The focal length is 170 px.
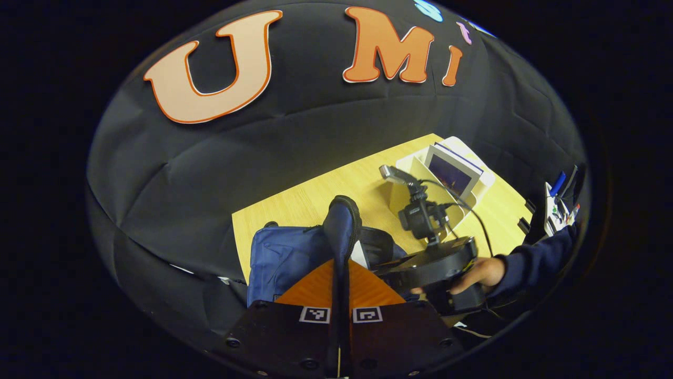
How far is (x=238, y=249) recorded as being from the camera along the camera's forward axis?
19.60 inches

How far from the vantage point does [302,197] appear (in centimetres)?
63.2

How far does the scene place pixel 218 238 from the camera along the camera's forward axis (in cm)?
53.1

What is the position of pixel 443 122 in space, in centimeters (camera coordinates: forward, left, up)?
(80.3, -67.3, 49.3)

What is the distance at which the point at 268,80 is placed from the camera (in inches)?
10.50

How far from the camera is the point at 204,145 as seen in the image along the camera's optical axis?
329mm

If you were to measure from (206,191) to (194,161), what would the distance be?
0.450 feet

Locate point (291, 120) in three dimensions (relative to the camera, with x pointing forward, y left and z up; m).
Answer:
(0.403, 0.117, 0.219)

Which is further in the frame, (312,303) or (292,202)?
(292,202)

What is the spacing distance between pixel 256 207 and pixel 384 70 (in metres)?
0.703

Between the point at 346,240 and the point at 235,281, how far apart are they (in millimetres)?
848

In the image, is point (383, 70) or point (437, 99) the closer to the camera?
point (383, 70)

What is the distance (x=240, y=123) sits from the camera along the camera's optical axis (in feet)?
1.107

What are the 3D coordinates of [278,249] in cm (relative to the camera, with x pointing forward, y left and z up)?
(35.4, 13.0, -15.1)

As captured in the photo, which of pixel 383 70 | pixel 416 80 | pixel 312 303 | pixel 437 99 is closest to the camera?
pixel 312 303

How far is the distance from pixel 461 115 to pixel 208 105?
1.435 m

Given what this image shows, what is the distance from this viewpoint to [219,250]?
0.532 meters

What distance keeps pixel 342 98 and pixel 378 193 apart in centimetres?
39.6

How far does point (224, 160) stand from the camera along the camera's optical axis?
401 millimetres

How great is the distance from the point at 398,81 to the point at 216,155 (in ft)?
2.032

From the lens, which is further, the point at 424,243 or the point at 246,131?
the point at 424,243

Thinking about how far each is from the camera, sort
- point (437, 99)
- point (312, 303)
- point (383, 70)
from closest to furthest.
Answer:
1. point (312, 303)
2. point (383, 70)
3. point (437, 99)

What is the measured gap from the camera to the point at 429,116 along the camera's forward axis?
2.245 feet
